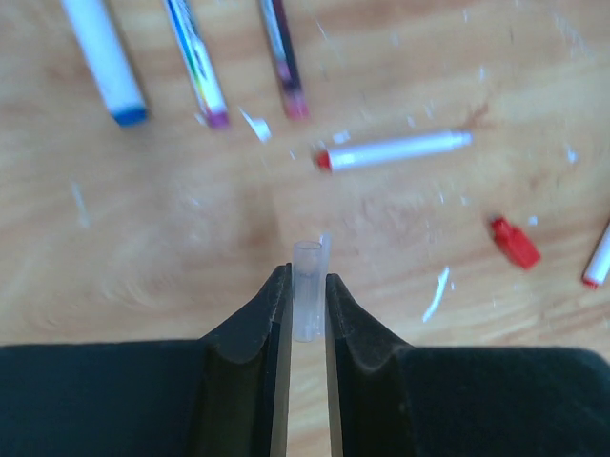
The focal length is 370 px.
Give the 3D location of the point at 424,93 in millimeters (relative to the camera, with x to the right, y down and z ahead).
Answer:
(59, -72, 193)

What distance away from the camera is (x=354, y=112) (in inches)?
7.44

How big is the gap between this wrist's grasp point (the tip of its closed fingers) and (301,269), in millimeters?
5

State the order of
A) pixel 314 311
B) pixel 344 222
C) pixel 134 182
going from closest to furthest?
1. pixel 314 311
2. pixel 134 182
3. pixel 344 222

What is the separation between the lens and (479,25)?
0.190 meters

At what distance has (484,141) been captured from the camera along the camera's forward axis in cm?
20.3

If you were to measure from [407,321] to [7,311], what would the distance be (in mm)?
211

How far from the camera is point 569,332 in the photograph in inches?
9.39

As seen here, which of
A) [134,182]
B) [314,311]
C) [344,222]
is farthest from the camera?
[344,222]

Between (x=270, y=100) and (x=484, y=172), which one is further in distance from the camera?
(x=484, y=172)

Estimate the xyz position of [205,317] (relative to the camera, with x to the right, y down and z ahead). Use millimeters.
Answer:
(-56, 46, 198)

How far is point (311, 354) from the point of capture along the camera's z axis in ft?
0.698

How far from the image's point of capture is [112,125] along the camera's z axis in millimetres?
173

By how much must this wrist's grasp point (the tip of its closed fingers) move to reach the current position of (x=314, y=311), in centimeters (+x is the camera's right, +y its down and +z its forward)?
(0.2, 1.5, 0.6)

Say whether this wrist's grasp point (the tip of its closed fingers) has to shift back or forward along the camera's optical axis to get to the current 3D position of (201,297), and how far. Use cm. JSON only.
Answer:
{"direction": "forward", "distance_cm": 4.7}

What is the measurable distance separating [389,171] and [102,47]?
5.66 inches

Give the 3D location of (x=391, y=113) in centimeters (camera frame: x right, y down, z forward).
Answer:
(4.2, -6.1, 19.2)

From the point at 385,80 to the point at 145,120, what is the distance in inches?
4.68

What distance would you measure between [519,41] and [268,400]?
219 millimetres

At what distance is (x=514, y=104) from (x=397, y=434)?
0.703 ft

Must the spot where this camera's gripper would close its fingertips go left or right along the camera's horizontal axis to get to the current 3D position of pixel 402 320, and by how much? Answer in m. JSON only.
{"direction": "right", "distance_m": 0.054}

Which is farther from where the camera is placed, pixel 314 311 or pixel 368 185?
pixel 368 185

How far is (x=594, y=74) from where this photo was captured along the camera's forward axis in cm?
20.5

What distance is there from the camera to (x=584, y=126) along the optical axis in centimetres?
21.1

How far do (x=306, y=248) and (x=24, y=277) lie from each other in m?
0.143

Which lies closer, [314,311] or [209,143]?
[314,311]

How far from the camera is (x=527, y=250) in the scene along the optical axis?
0.684 feet
